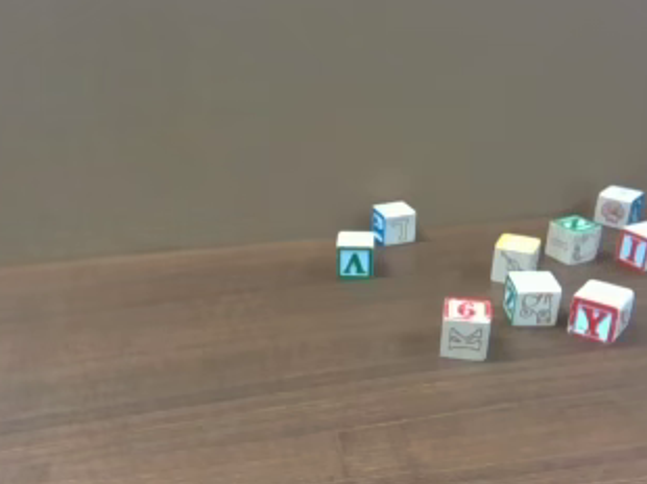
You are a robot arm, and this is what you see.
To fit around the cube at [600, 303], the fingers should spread 0.037 m.
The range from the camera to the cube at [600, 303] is 0.449 m.
